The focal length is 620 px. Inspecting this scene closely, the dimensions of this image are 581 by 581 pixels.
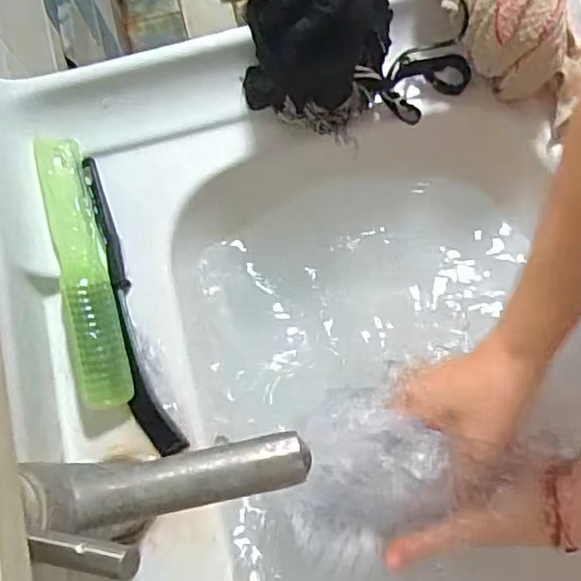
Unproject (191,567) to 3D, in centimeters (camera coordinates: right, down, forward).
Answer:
(-6.4, 17.8, 40.0)

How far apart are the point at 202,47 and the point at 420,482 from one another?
34.0 centimetres

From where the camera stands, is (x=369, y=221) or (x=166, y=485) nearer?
(x=166, y=485)

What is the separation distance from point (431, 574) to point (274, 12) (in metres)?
0.381

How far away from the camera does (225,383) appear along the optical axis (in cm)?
46.2

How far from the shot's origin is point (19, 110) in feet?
1.491

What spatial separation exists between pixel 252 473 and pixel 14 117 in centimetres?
32.9

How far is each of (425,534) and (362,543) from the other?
41mm

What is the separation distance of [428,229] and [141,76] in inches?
9.95

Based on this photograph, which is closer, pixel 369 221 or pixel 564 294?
pixel 564 294

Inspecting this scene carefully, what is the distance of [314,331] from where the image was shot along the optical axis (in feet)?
1.609

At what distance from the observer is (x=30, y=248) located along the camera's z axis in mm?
431

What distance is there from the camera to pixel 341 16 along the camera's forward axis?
389 millimetres

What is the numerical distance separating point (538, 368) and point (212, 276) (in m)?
0.250

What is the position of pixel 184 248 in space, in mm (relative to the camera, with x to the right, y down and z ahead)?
(-83, -33, 488)

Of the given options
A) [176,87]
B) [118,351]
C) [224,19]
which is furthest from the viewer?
[224,19]

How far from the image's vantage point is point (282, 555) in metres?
0.410

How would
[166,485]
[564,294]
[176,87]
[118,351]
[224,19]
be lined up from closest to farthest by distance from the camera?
[166,485] → [564,294] → [118,351] → [176,87] → [224,19]

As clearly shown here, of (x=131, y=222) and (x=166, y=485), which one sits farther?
(x=131, y=222)

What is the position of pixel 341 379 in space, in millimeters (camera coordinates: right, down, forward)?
(38, 67, 470)

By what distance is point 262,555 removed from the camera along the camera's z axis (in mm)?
408

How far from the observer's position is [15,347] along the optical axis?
0.403m

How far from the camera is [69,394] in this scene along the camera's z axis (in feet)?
1.414
